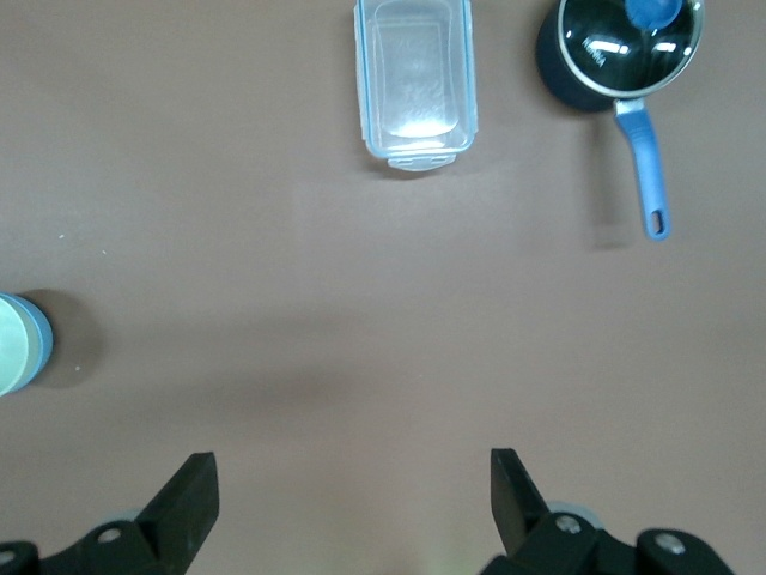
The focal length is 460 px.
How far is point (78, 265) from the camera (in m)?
0.62
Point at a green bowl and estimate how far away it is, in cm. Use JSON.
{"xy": [10, 345], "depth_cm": 56.2}
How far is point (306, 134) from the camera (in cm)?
61.5
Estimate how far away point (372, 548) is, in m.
0.68
